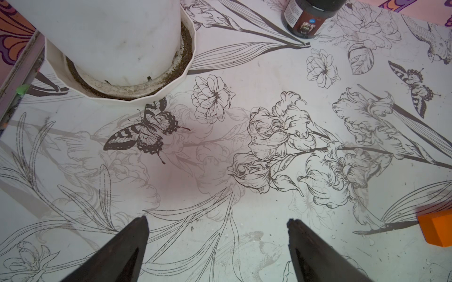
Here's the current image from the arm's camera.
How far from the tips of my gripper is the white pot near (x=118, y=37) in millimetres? 155 mm
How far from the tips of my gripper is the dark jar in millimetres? 275 mm
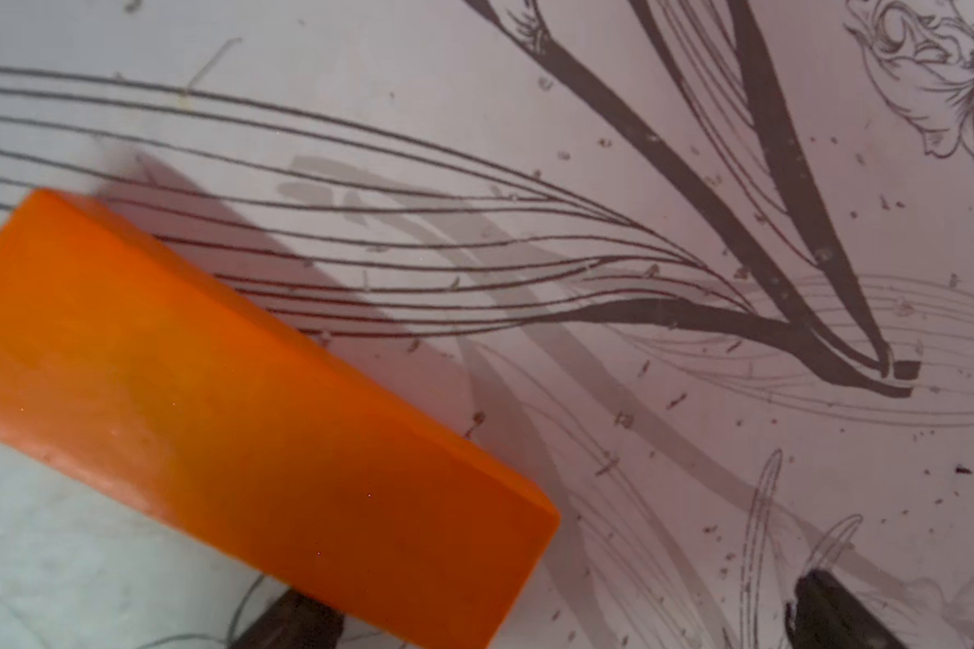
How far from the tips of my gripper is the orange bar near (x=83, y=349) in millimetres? 82 mm
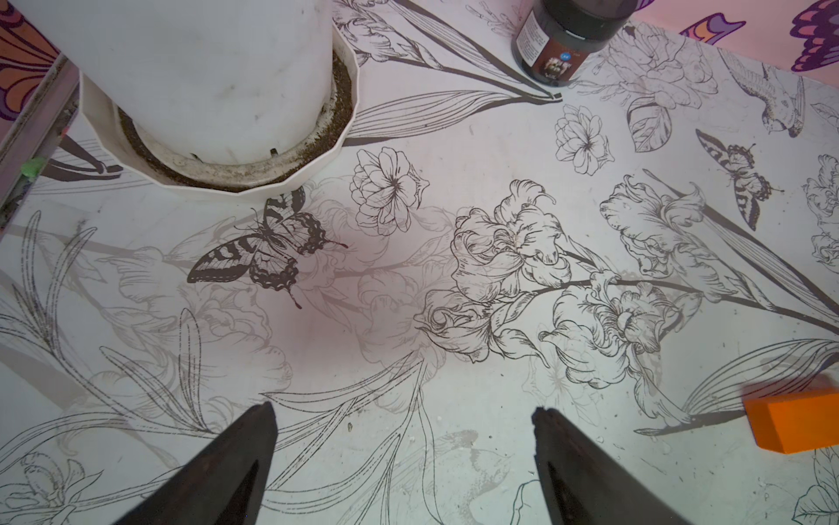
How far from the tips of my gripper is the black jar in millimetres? 275 mm
